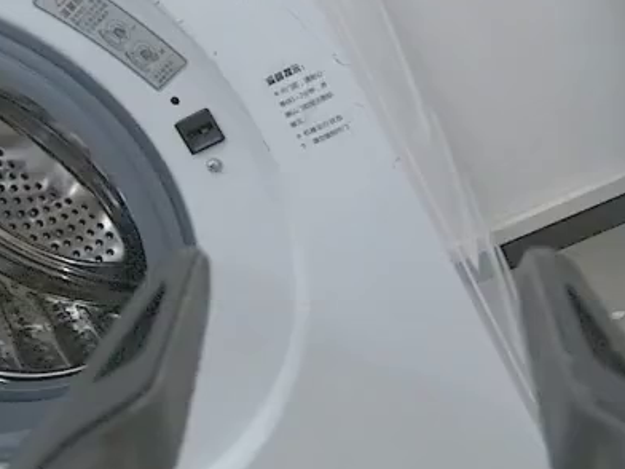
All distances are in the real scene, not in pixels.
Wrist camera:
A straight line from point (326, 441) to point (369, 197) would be 19.2 cm long.
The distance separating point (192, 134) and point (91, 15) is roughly 8.5 cm.
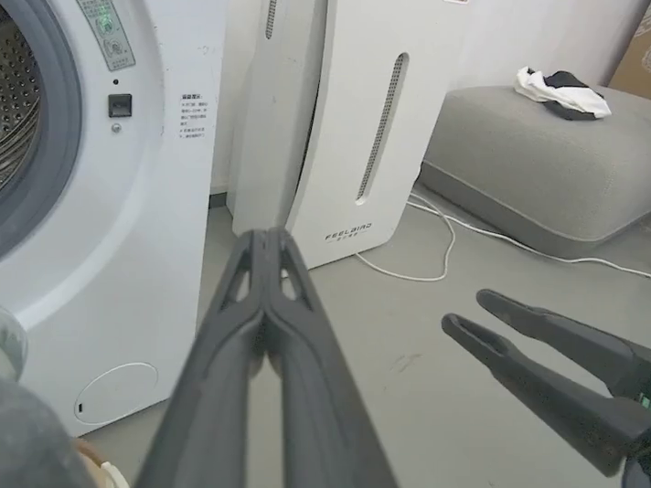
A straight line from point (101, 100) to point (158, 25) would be 8.7 cm long.
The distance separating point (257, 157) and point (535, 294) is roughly 76.7 cm.
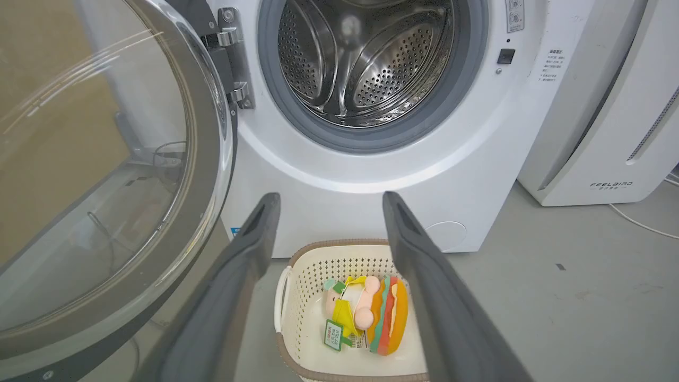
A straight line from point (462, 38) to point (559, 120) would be 55.5 cm long.
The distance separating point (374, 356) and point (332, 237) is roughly 24.3 cm.
